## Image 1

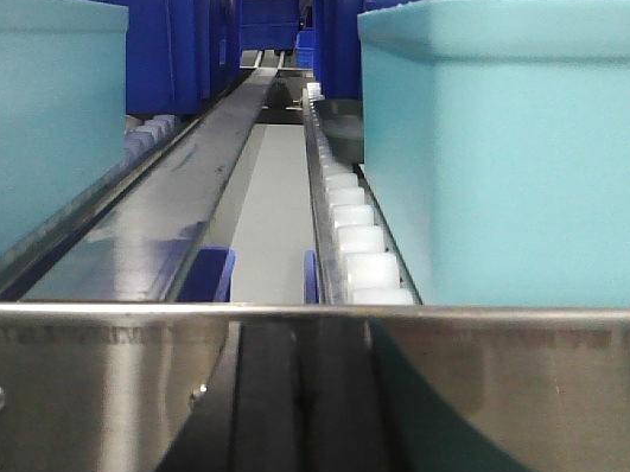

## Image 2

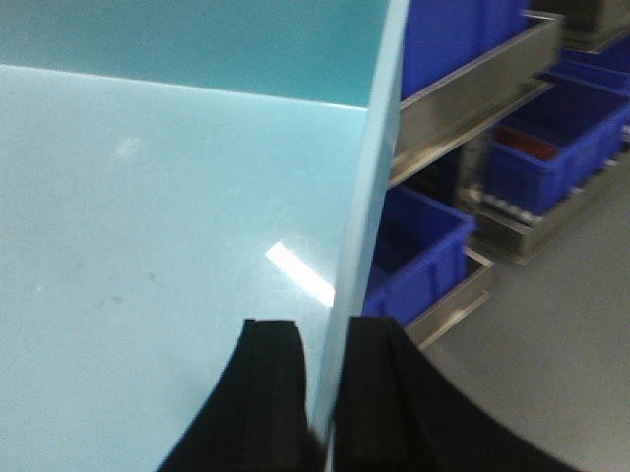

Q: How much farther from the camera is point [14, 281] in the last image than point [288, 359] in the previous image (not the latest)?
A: 11.4 centimetres.
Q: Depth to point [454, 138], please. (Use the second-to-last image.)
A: 20.2 centimetres.
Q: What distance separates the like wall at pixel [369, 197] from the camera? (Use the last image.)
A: 12.2 centimetres.
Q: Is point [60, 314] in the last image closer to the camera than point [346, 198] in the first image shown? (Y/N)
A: Y.
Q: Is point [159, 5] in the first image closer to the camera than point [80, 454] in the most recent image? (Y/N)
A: N.
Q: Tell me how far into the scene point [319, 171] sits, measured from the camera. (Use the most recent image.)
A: 22.4 centimetres.
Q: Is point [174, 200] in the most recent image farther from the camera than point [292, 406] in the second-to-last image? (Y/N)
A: Y.
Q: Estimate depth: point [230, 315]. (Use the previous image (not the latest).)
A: 19.2 centimetres.
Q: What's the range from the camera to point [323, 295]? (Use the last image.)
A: 19.3 centimetres.
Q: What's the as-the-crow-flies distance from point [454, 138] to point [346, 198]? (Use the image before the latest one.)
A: 17.9 centimetres.
